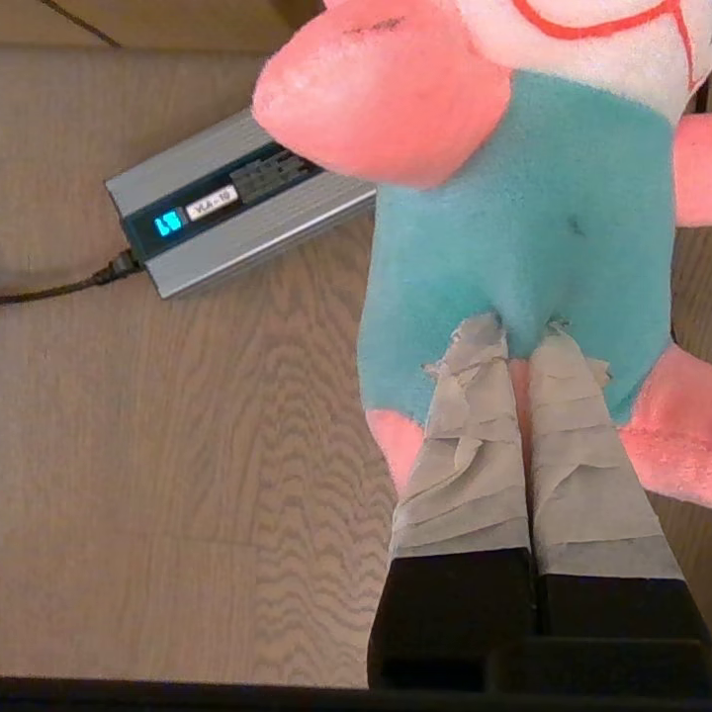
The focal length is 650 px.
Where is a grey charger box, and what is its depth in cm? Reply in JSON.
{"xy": [223, 201], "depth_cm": 50.5}
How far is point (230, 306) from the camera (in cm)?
57.1
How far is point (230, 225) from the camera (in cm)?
50.7
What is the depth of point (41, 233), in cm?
57.3
